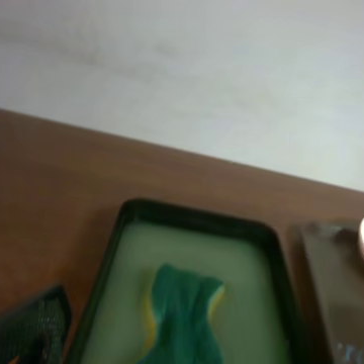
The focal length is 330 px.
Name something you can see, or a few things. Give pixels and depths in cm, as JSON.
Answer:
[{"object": "sponge", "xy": [182, 310], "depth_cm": 30.2}]

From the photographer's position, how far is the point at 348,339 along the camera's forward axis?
324 mm

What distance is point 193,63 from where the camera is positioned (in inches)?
22.75

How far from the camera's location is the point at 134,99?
2.016 ft

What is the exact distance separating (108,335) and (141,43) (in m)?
0.459

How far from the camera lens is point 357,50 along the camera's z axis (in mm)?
544

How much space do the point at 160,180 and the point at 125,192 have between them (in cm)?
6.8

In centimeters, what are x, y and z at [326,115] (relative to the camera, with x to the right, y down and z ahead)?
(27.9, -12.9, 60.4)

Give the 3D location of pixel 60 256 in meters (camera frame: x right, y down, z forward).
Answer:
(-0.120, 0.075, 0.351)

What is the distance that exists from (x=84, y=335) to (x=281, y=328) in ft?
0.604

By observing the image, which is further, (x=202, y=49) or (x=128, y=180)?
(x=202, y=49)

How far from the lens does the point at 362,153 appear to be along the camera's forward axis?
2.083ft

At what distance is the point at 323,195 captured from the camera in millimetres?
613

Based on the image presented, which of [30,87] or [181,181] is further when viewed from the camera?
[30,87]

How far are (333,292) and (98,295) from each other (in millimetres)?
273

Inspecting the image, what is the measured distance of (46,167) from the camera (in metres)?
0.484

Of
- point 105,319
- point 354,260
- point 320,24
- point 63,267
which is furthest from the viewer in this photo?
point 320,24

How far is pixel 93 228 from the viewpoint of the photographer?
397 millimetres
